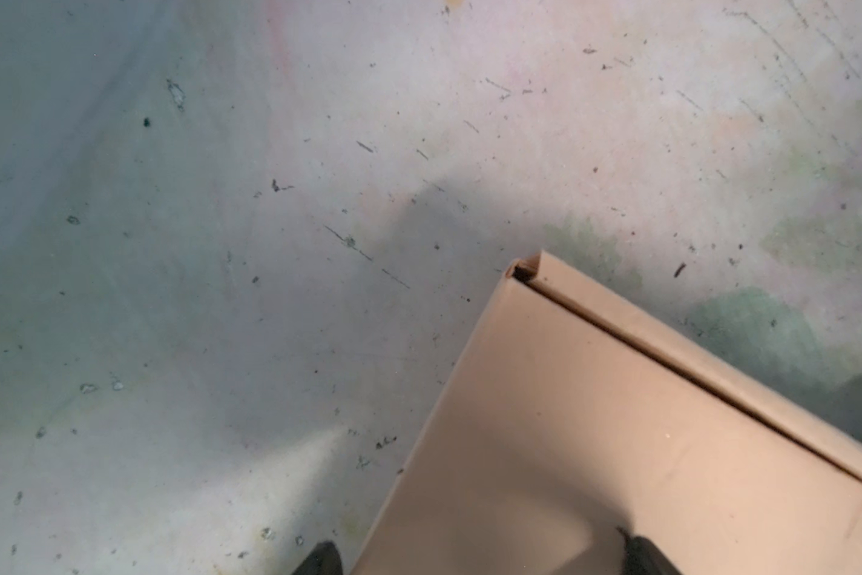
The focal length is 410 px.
Left/right offset of the box near (591, 429) with respect to the end effector, in mm? Digits only. Use signs: + is right.
24
How far must the jaws travel forward to reach the level of the box near (591, 429), in mm? Digits only.
7
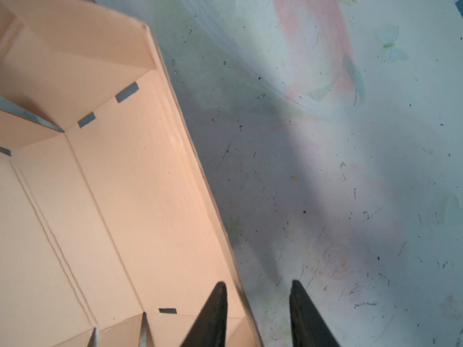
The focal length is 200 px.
Left/right offset of the box near (97, 241) with respect to the end effector, in mm? Digits only. Count right as positive.
-139
How far must the jaws travel forward to reach the level of the box near (97, 241), in mm? Digits only.
70
